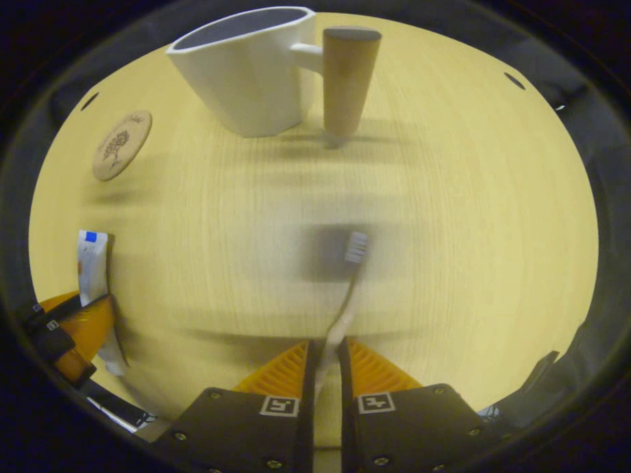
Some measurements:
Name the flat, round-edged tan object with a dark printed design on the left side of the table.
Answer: A wooden coaster or disc
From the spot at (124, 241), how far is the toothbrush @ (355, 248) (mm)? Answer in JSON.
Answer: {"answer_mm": 205}
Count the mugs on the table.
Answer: One mug
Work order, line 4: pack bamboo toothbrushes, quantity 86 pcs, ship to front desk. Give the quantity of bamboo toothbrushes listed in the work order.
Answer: 86 pcs
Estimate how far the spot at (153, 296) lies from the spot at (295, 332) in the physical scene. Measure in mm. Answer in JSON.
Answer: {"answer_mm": 125}
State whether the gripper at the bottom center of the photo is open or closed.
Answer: The gripper is nearly closed, with its fingers holding the item between them.
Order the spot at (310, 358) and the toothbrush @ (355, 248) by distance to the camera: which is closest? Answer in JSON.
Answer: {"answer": "spot at (310, 358)"}
